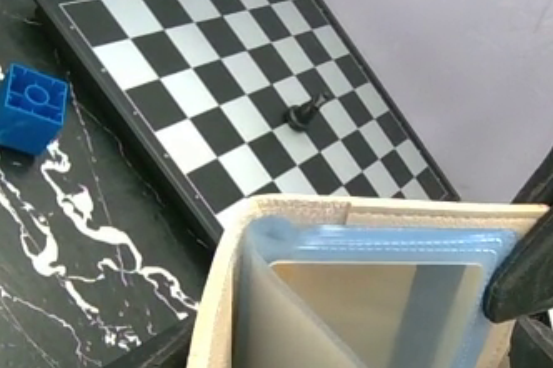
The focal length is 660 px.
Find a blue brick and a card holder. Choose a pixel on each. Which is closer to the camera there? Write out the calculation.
Blue brick: pixel (29, 102), depth ≈ 37.5 cm
Card holder: pixel (362, 327), depth ≈ 16.2 cm
Compare the depths: 16.2 < 37.5
Closer: card holder
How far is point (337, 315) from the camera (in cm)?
15.7
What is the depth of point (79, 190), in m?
0.42
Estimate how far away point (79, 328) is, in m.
0.38
